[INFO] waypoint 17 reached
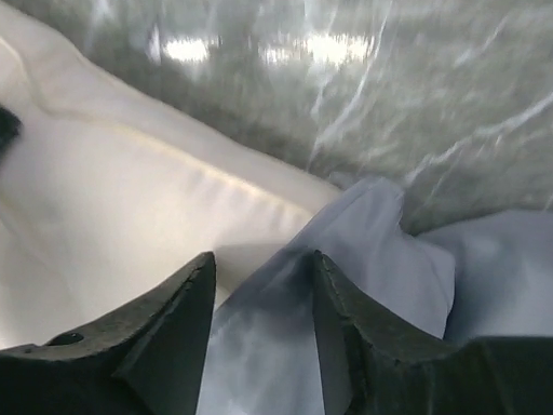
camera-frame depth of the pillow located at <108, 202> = 0.178 meters
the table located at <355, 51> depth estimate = 0.197 meters
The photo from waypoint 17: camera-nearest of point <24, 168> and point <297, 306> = Point <297, 306>
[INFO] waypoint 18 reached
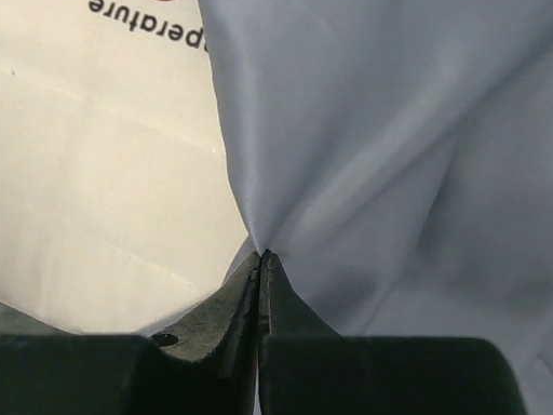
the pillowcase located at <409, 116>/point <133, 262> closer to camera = The pillowcase located at <409, 116>
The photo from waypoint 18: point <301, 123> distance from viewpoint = 0.181 meters
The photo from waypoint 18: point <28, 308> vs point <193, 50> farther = Point <28, 308>
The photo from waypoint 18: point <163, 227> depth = 0.216 meters
